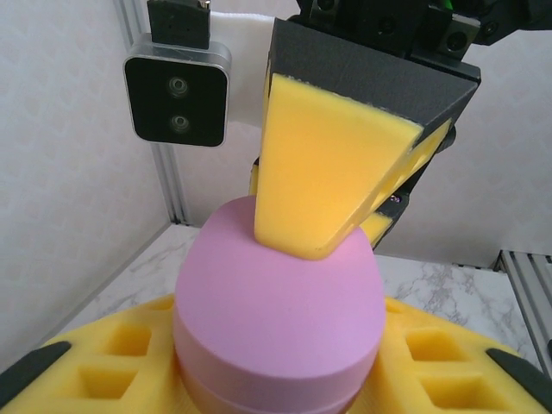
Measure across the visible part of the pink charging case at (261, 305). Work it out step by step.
Actual size ≈ 3.6 cm
Edge pixels: (175, 305), (384, 305)
Size in pixels = 384 - 175 = 209 px
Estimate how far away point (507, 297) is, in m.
0.549
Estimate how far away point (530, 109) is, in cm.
52.1
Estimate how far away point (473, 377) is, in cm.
5.2
